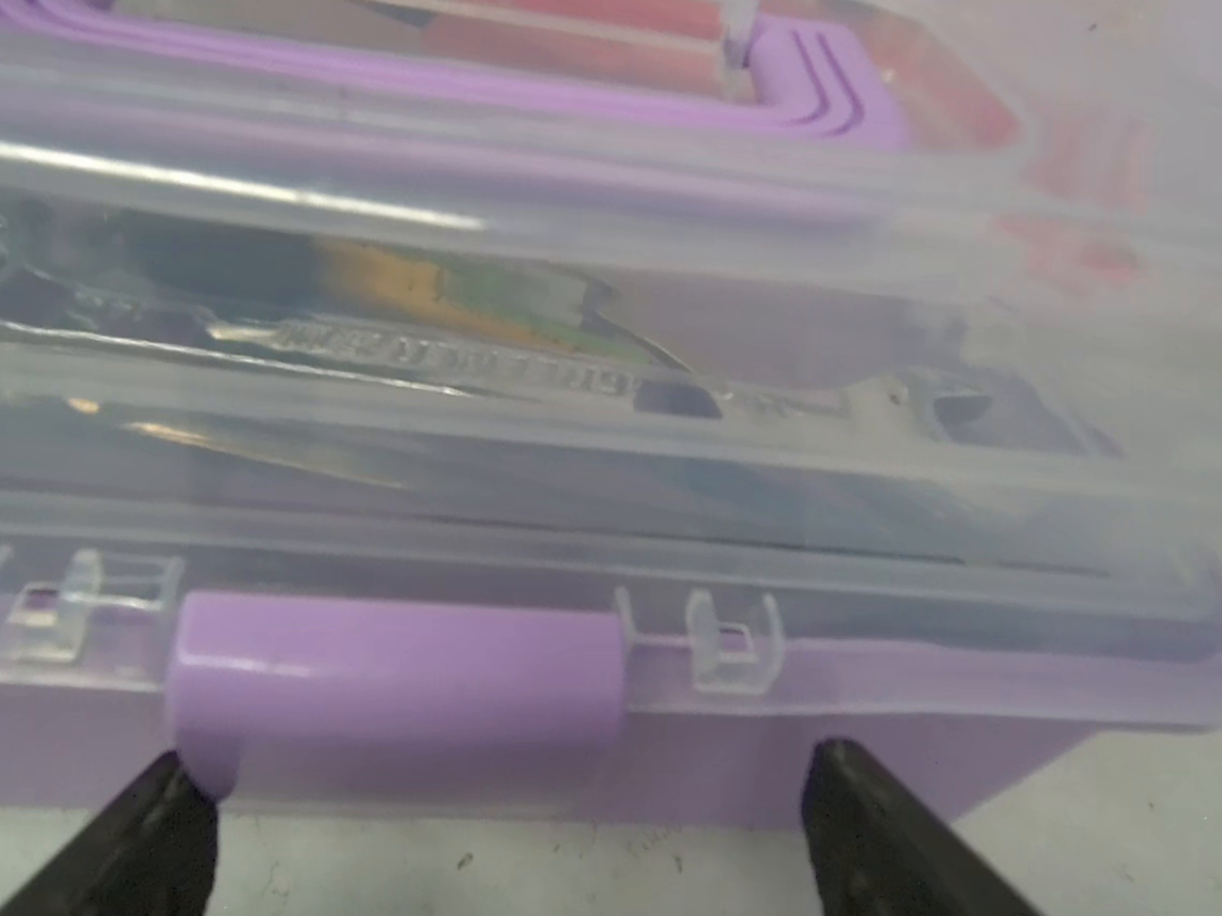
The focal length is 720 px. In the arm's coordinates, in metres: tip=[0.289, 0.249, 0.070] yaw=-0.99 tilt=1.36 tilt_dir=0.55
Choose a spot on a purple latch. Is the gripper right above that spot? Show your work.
Purple latch: pixel (354, 702)
Spot straight below the gripper: (508, 791)
Error right in the image: about -0.020 m
Error up in the image: about -0.003 m
Image right, in the arm's axes = (cos(yaw), sin(yaw)) = (cos(-0.99), sin(-0.99)) = (0.549, -0.836)
Image up, in the arm's axes = (-sin(yaw), cos(yaw)) = (0.836, 0.549)
Move = error right * image right + error up * image up = -0.020 * (0.549, -0.836) + (-0.003) * (0.836, 0.549) = (-0.013, 0.015) m
Target = tip + move = (0.289, 0.249) + (-0.013, 0.015) = (0.276, 0.264) m
Distance to move = sqrt((-0.013)^2 + 0.015^2) = 0.01985 m
Lined up (within 0.02 m)? 0.01985 < 0.02, so yes
